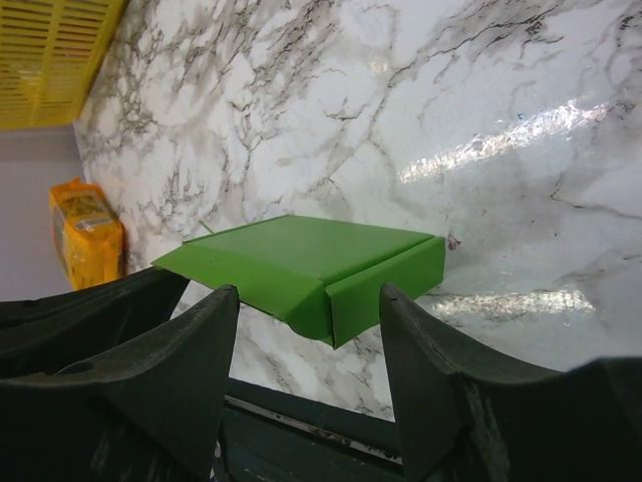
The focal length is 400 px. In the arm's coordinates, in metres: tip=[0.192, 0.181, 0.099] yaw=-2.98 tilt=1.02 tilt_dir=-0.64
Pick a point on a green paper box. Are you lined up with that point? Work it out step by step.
Green paper box: pixel (311, 271)
Where the gripper would land if lowered straight down: (307, 295)
Error right in the picture ≈ -0.008 m
Error up in the picture ≈ 0.006 m
Picture right, in the arm's axes = (cos(yaw), sin(yaw)) = (cos(-2.98), sin(-2.98)) = (-0.987, -0.161)
Picture up, in the arm's axes = (-sin(yaw), cos(yaw)) = (0.161, -0.987)
Move = error right × picture right + error up × picture up = -0.008 × (-0.987, -0.161) + 0.006 × (0.161, -0.987) = (0.009, -0.005) m
Goal = tip + move = (0.192, 0.181) + (0.009, -0.005) = (0.201, 0.176) m
Distance to move = √(0.009² + (-0.005)²) = 0.010 m
Lined up (within 0.02 m)? 0.010 < 0.02, so yes
